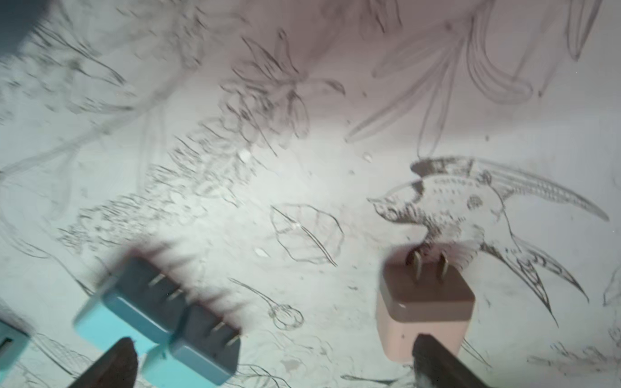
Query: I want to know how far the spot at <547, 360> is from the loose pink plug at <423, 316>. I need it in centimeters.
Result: 12.7 cm
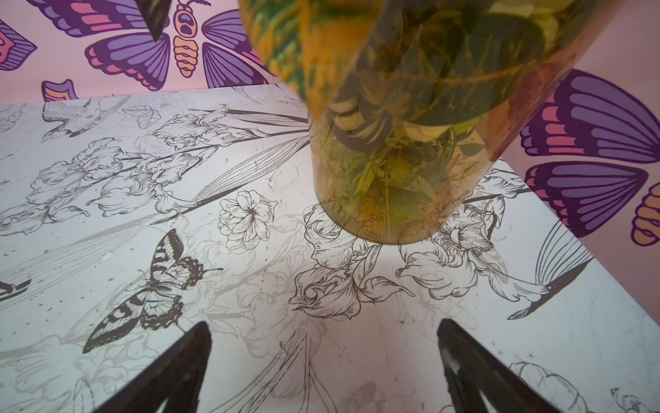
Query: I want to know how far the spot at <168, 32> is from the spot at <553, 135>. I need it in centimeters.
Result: 50.4 cm
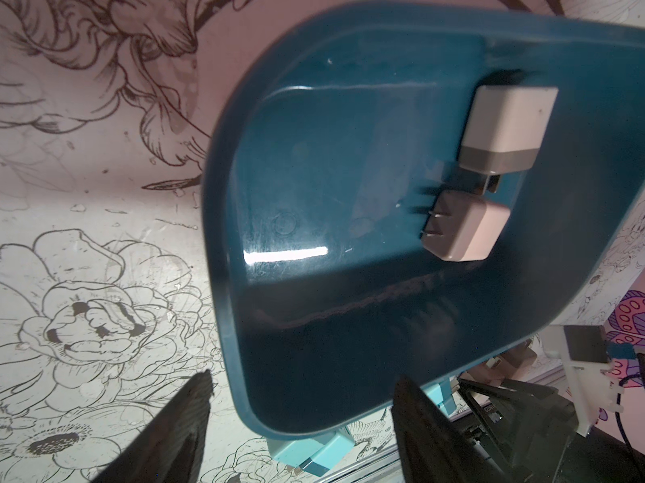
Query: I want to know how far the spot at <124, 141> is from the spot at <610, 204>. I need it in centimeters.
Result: 27.0 cm
